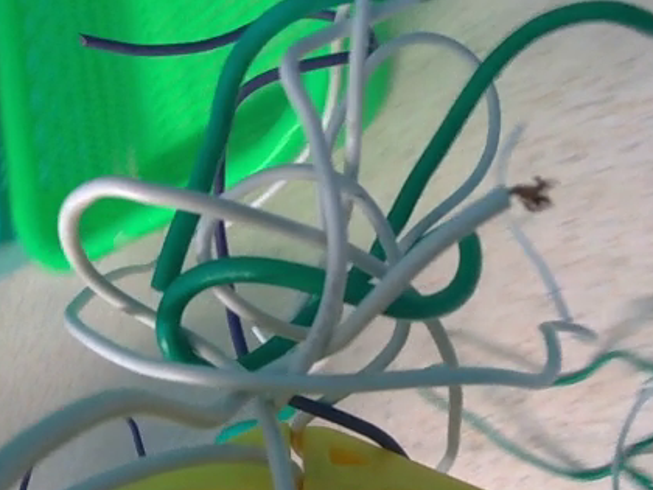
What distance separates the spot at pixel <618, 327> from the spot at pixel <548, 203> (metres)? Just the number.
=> 0.059
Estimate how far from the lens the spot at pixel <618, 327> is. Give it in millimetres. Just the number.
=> 253
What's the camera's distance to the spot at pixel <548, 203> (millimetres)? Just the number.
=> 271
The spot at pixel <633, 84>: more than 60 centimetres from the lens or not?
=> No
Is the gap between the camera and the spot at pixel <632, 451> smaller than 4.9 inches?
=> No
